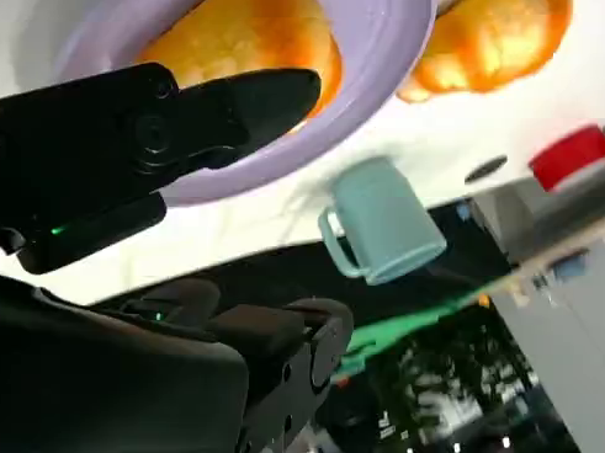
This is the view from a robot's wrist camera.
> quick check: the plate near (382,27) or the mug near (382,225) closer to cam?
the plate
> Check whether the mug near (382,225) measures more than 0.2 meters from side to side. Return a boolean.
false
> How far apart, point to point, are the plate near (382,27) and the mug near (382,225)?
189 millimeters
